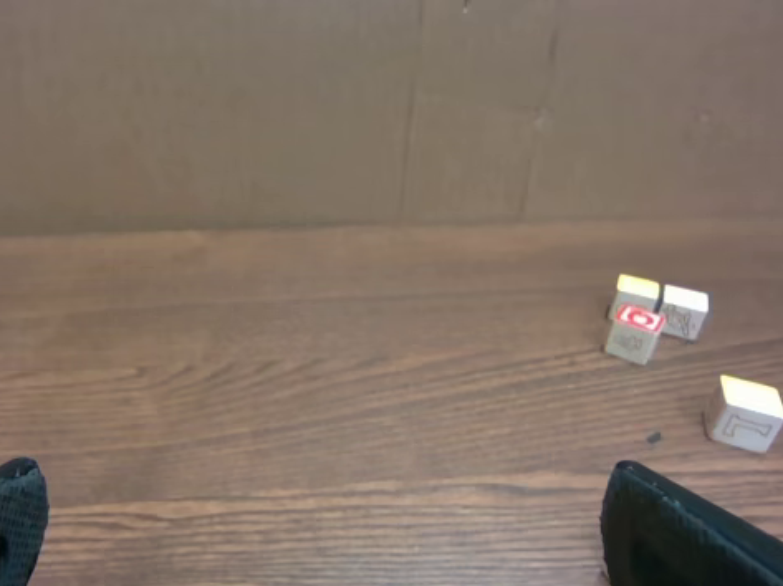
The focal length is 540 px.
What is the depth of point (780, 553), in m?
0.064
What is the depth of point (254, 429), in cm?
33.8
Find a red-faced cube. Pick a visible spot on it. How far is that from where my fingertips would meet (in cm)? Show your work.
Where the fingertips would meet: at (313, 489), depth ~ 9.5 cm
Red-faced cube: at (638, 323), depth ~ 39.3 cm
Ahead = object depth - fingertip depth = 39.3 - 9.5 = 29.8 cm
Right of the fingertips ~ 23.6 cm
Down from the fingertips ~ -1.6 cm
Straight-line distance = sqrt(ahead**2 + right**2 + down**2) = sqrt(29.8**2 + 23.6**2 + (-1.6)**2) = 38.0 cm
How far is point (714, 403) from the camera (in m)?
0.336
